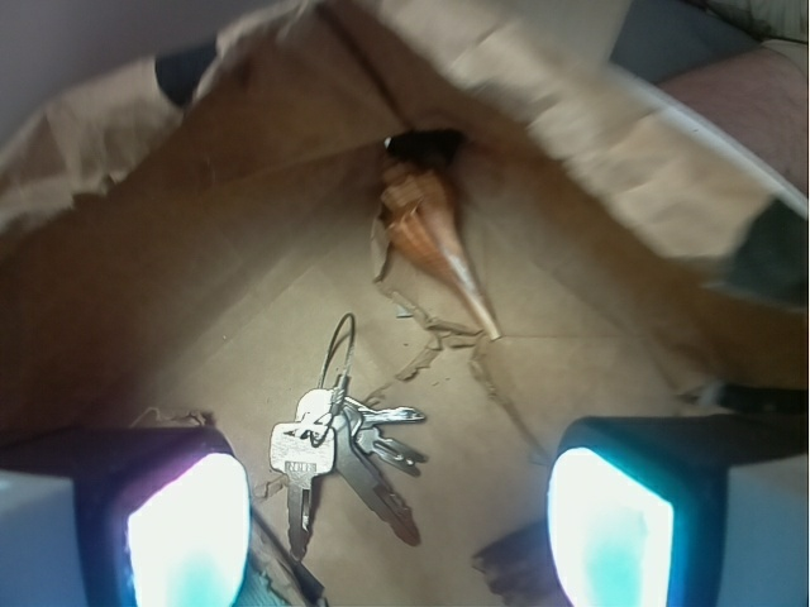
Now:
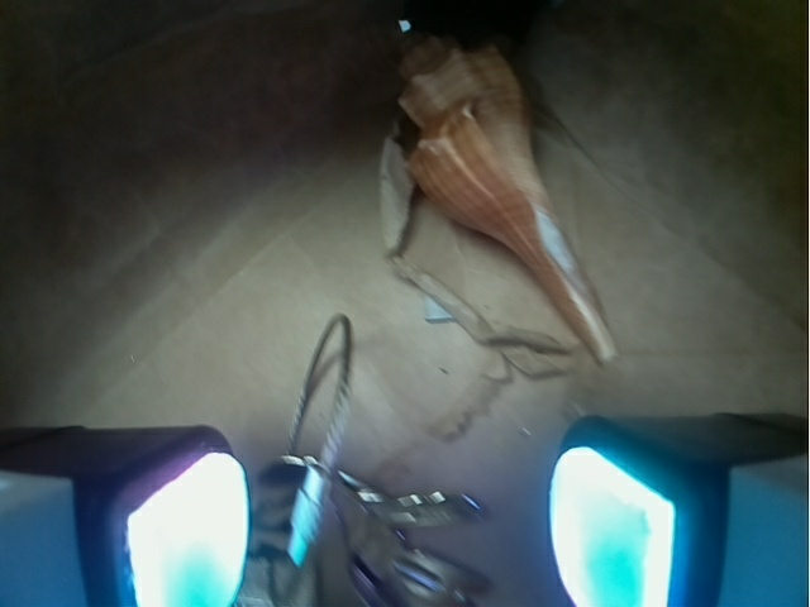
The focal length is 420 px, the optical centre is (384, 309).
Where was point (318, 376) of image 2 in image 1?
[335, 347]
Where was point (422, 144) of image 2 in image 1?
[391, 226]
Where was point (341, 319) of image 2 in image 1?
[349, 315]
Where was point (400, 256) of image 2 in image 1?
[382, 280]
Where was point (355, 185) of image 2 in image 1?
[356, 236]
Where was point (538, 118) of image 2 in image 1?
[463, 201]
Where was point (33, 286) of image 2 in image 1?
[168, 295]
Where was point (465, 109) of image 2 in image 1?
[413, 208]
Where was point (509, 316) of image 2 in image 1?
[442, 315]
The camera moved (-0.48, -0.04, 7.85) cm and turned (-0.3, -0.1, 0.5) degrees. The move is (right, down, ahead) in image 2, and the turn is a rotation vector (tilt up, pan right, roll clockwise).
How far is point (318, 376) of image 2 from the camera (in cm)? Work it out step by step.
Match in image 1: (335, 347)
Lens distortion: small
Corrected for the turn = (335, 347) rotated by (0.3, 0.1, -0.5) degrees = (336, 345)
Shift in y = 345 − 376 = -31 px
Pixels from centre = 345 − 309 = 36 px
Depth = (focal length × move down − pixels from centre × move ahead) / shift = (420 × (-0.04) − 36 × 7.85) / (-31) = (-16.8 − 282.6) / (-31) = -299.4 / (-31) = 9.7 cm
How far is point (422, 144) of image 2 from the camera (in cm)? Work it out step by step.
Match in image 1: (391, 226)
Lens distortion: small
Corrected for the turn = (391, 226) rotated by (0.3, 0.1, -0.5) degrees = (391, 224)
Shift in y = 224 − 144 = 80 px
Pixels from centre = 224 − 309 = -85 px
Depth = (focal length × move down − pixels from centre × move ahead) / shift = (420 × (-0.04) − (-85) × 7.85) / 80 = (-16.8 − (-667.25)) / 80 = 650.45 / 80 = 8.1 cm
